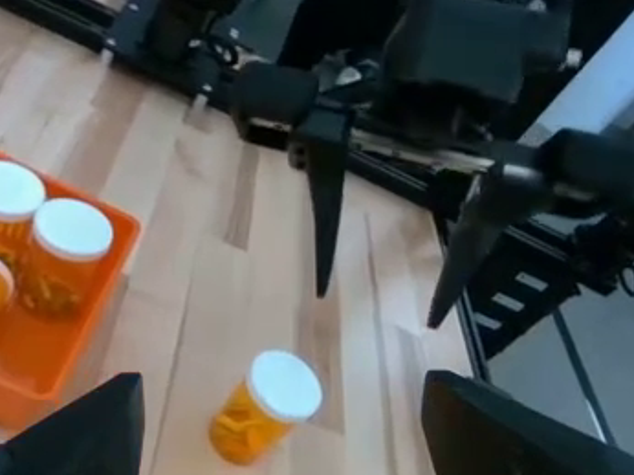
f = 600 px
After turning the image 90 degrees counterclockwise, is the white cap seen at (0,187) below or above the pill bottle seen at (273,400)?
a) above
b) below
b) below
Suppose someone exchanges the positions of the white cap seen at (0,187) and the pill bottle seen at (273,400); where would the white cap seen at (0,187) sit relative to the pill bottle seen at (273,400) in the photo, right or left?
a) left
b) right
b) right
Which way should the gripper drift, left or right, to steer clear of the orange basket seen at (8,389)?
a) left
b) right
b) right
